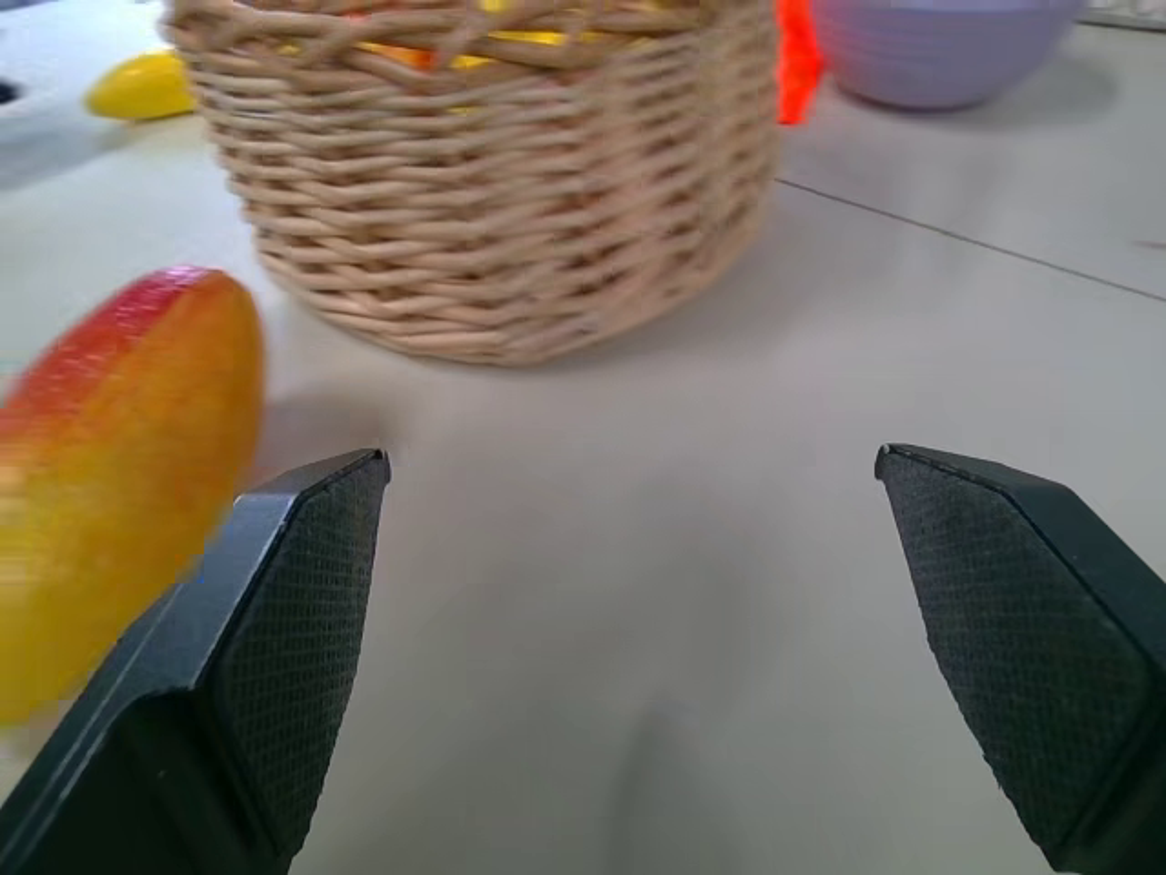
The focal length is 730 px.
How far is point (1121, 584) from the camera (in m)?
0.06
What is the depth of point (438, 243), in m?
0.20
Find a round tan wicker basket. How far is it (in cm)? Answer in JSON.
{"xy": [494, 203], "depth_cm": 18.8}
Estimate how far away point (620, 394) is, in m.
0.22
